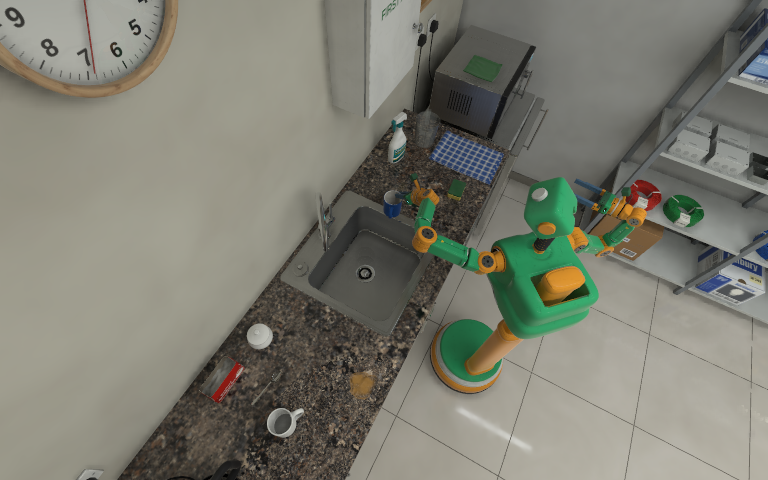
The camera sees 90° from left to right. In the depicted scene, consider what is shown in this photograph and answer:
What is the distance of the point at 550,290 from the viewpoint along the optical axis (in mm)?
1200

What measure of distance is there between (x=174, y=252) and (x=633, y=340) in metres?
2.64

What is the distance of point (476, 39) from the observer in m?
2.11

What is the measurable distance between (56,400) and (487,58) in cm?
215.7

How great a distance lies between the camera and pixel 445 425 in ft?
7.04

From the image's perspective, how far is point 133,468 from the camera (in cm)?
121.7

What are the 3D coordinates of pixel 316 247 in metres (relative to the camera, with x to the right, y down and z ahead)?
(-0.289, 0.032, 1.660)

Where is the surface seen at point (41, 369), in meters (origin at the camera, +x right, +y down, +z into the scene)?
(-0.696, 0.263, 0.788)

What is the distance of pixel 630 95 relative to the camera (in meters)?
2.22

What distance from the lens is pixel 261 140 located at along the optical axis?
3.657 feet

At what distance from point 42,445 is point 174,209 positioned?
60.4 cm

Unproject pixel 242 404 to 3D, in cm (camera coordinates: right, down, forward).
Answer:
(-48.4, 56.3, 132.7)

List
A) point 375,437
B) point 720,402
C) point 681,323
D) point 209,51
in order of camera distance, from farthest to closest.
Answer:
point 681,323
point 720,402
point 375,437
point 209,51

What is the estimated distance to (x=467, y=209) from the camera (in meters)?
1.81

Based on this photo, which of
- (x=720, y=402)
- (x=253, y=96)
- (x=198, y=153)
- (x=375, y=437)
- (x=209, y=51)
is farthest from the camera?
(x=720, y=402)

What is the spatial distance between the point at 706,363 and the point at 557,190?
218.4cm

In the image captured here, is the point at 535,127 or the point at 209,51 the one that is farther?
the point at 535,127

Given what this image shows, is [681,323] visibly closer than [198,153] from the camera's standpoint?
No

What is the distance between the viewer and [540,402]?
2.23 meters

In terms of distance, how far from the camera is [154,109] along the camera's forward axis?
30.00 inches

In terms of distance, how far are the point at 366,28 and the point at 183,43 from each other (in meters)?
0.53

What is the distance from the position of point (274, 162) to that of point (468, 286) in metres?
1.74

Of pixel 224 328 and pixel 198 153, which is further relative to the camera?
pixel 224 328
